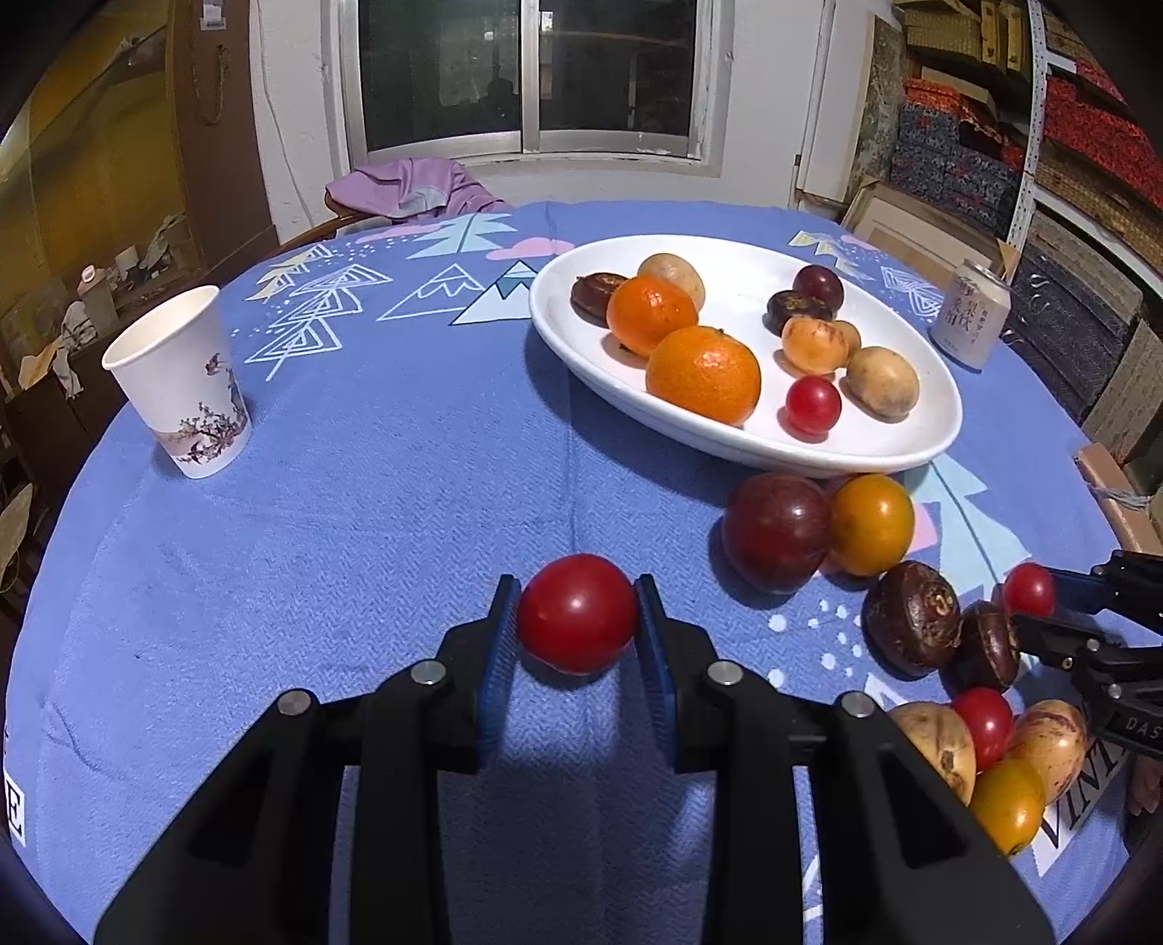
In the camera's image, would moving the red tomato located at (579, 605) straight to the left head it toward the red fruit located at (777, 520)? No.
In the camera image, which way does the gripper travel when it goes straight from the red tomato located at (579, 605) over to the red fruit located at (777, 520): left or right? Right.
